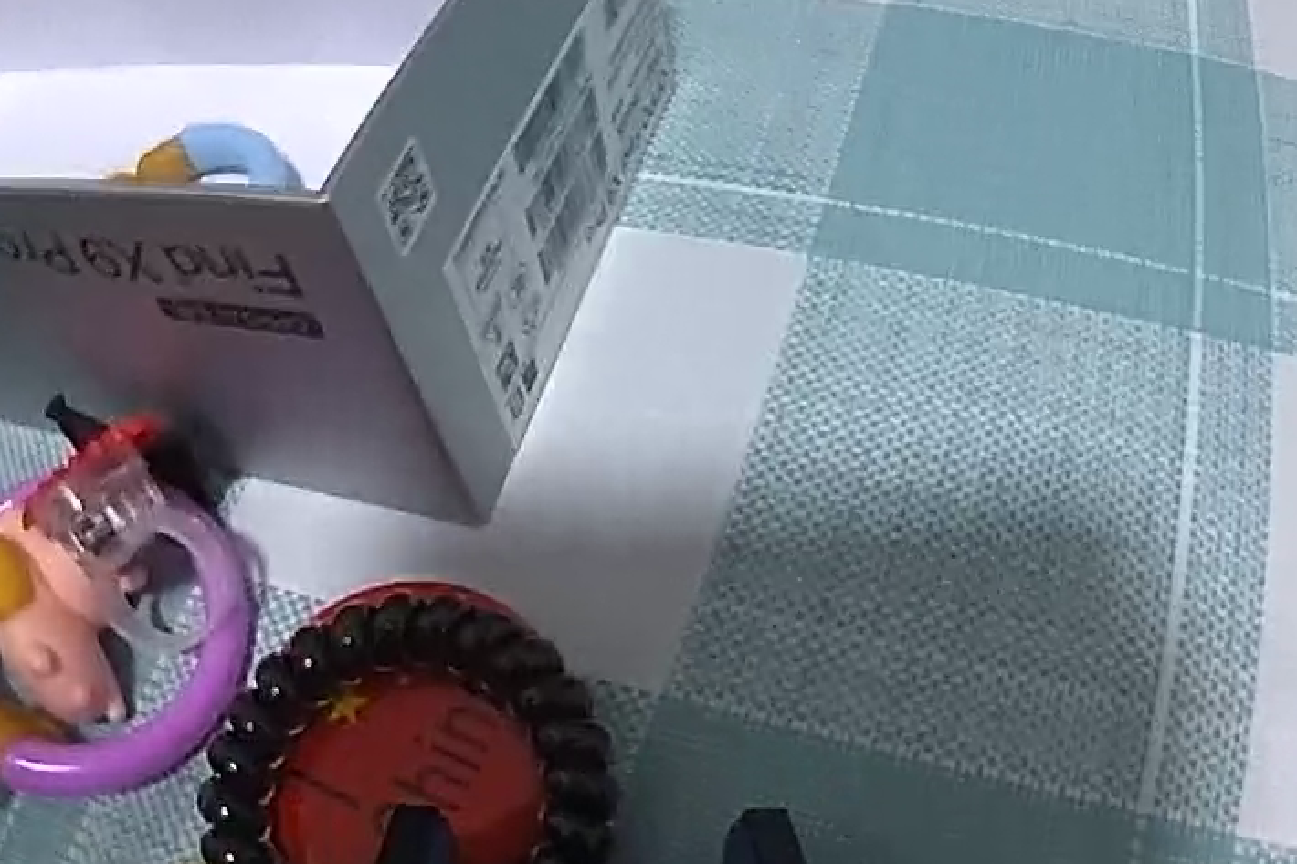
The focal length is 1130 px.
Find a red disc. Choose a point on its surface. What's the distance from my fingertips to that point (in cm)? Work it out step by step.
Where the fingertips would meet: pixel (601, 863), depth ≈ 12.9 cm
Red disc: pixel (388, 742), depth ≈ 13.4 cm
Forward = object depth − fingertip depth = 13.4 − 12.9 = 0.5 cm
Right of the fingertips ≈ -2.6 cm
Down from the fingertips ≈ -1.4 cm
Straight-line distance = √(forward² + right² + down²) = √(0.5² + (-2.6)² + (-1.4)²) = 3.0 cm
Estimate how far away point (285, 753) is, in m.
0.13
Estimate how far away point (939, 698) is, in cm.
13.2
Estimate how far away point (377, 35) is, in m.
0.20
